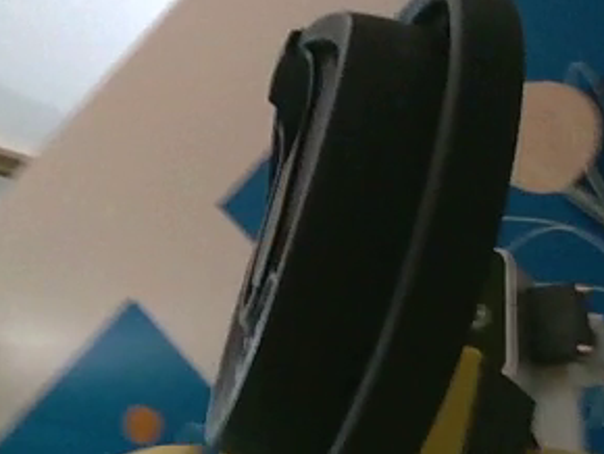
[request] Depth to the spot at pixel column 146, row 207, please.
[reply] Depth: 82.0cm.
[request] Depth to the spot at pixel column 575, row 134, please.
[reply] Depth: 71.5cm.
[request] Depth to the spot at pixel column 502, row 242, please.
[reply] Depth: 72.3cm.
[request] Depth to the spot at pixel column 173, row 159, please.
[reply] Depth: 81.7cm.
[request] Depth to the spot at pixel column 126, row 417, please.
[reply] Depth: 81.0cm.
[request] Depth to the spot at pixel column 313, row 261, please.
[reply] Depth: 10.1cm.
